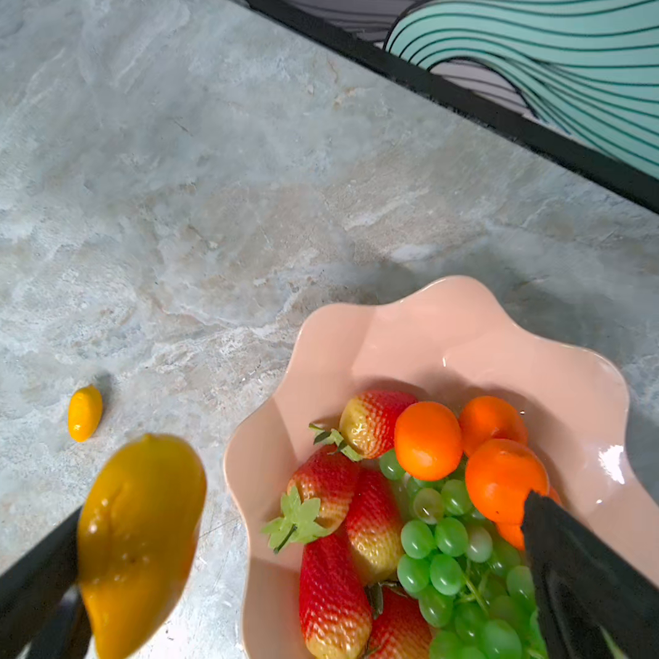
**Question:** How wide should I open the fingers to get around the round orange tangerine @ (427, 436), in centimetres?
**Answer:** 3.8

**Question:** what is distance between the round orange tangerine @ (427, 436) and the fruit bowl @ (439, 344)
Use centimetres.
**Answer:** 6.6

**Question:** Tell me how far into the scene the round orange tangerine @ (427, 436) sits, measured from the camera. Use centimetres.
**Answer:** 24.3

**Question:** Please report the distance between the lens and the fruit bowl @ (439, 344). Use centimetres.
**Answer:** 28.6

